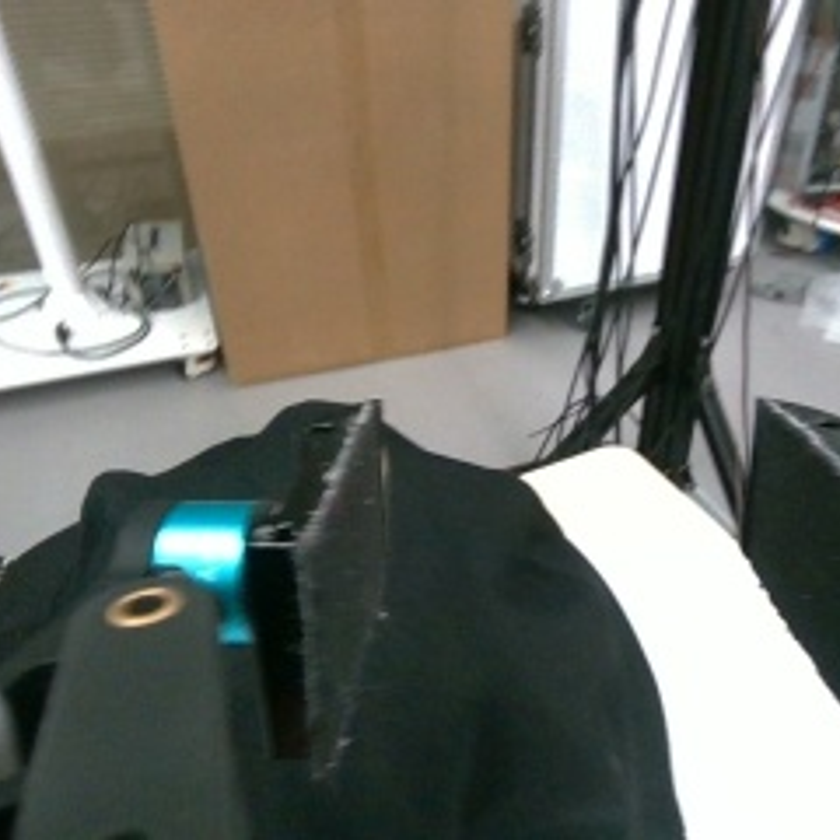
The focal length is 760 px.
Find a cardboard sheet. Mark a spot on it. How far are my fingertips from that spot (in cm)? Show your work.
Where the fingertips would meet: at (550, 463), depth ≈ 11.2 cm
Cardboard sheet: at (334, 173), depth ≈ 171.5 cm
Ahead = object depth - fingertip depth = 171.5 - 11.2 = 160.3 cm
Right of the fingertips ≈ -36.0 cm
Down from the fingertips ≈ -56.1 cm
Straight-line distance = √(ahead² + right² + down²) = √(160.3² + (-36.0)² + (-56.1)²) = 173.6 cm
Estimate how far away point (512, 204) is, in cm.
200.2
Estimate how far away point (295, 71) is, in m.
1.576
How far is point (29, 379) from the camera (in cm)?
178.8
